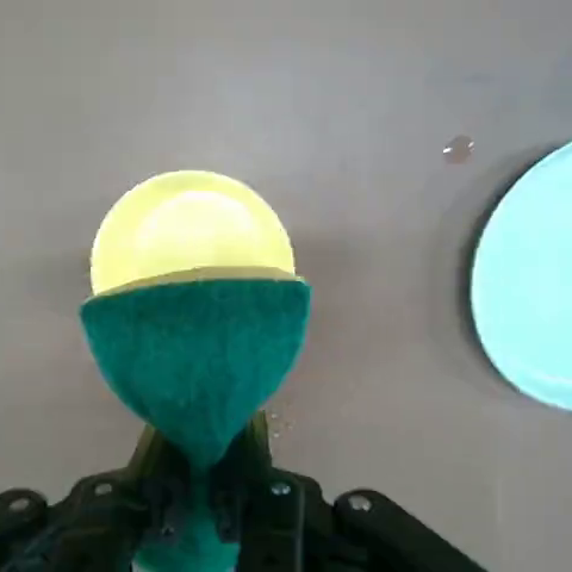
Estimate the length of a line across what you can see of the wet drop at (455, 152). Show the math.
Real size: about 2.1 cm
Edges: (446, 162), (470, 138)
Size in the image = sqrt((470 - 446)^2 + (162 - 138)^2) = 34 px
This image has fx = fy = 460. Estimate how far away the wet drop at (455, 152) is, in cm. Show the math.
Depth = focal length * real size / size in the image = 460 * 2.1 / 34 = 28.4 cm
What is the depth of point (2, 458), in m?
0.344
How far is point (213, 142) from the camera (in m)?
0.296
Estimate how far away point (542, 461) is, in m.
0.339
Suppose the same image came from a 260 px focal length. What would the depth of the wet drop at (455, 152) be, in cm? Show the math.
Depth = focal length * real size / size in the image = 260 * 2.1 / 34 = 16.1 cm
